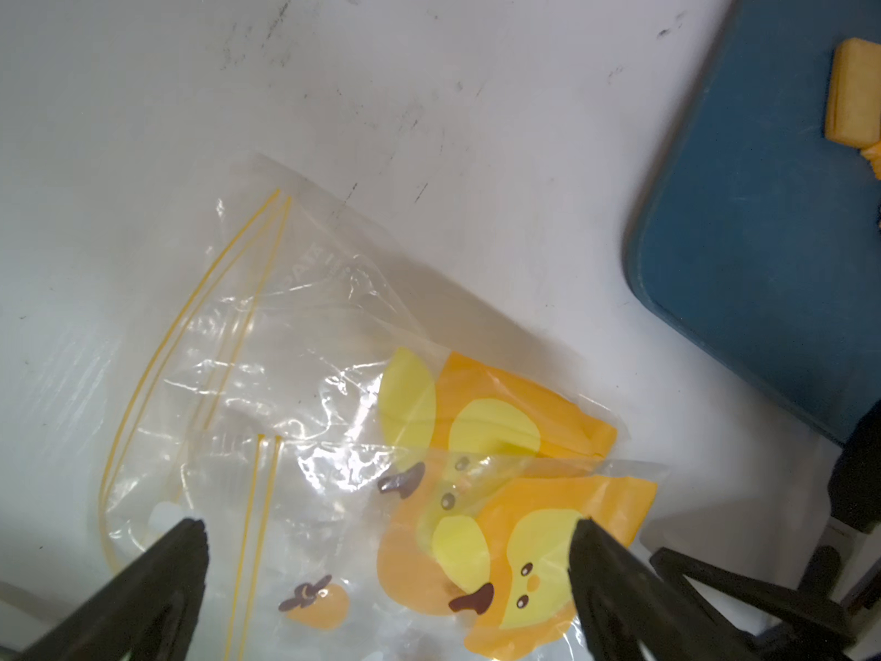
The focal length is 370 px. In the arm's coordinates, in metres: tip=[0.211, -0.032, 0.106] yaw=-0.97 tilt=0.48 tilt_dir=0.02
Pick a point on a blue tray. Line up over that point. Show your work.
Blue tray: at (762, 265)
Where the gripper would land: (338, 423)
Gap right in the image ≈ 0.262 m
Gap up in the image ≈ 0.076 m
Image right, in the arm's axes = (cos(yaw), sin(yaw)) = (cos(-0.97), sin(-0.97)) = (0.565, -0.825)
Image up, in the arm's axes = (-sin(yaw), cos(yaw)) = (0.825, 0.565)
Move = gap right × image right + gap up × image up = 0.262 × (0.565, -0.825) + 0.076 × (0.825, 0.565) = (0.211, -0.173) m
Goal = tip + move = (0.211, -0.032) + (0.211, -0.173) = (0.422, -0.205) m
Length of the move = √(0.211² + (-0.173)²) = 0.273 m
Lined up before the move (within 0.02 m)? 0.273 ≥ 0.02, so no
